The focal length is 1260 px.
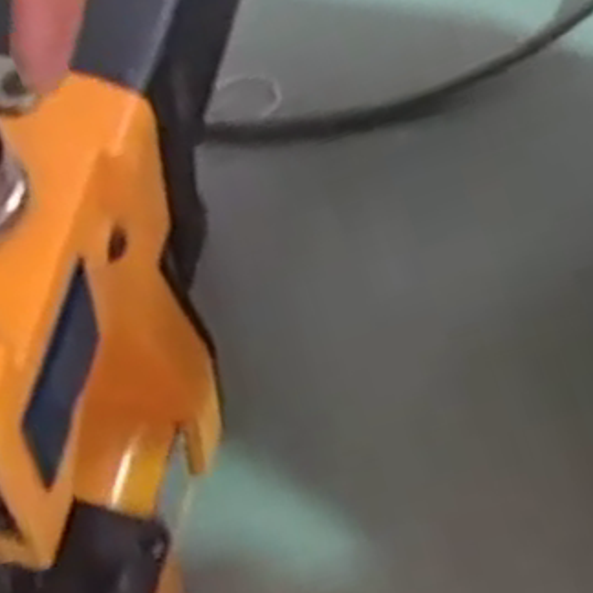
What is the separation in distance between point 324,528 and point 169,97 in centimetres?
20.0

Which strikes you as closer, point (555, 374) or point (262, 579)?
point (262, 579)

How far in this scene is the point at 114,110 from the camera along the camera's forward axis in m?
0.311

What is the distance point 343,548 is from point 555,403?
10.5 cm

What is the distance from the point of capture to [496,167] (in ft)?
1.801

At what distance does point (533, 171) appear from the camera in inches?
21.63

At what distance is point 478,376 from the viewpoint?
509 mm

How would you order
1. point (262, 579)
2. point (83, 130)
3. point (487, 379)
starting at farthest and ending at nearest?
point (487, 379) → point (262, 579) → point (83, 130)

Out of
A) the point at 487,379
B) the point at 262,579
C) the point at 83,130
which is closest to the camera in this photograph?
the point at 83,130

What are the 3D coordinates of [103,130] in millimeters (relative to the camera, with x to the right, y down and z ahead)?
(-48, -41, 307)

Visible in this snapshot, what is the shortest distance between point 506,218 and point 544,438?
0.318 ft

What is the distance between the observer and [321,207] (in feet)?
1.737

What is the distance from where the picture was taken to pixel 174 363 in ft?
1.332

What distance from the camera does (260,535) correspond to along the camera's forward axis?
1.534ft

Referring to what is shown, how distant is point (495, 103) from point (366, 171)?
0.067 m

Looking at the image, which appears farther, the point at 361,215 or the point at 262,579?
the point at 361,215

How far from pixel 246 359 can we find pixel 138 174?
18.8 centimetres

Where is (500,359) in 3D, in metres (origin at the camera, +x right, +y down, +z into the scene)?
(0.081, 0.025, 0.512)

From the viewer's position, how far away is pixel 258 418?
0.486 metres

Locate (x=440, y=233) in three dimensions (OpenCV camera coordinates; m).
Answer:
(0.060, -0.026, 0.533)

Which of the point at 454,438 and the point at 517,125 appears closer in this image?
the point at 454,438

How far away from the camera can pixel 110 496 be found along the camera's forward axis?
1.323 feet

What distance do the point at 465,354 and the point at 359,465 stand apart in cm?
6.5
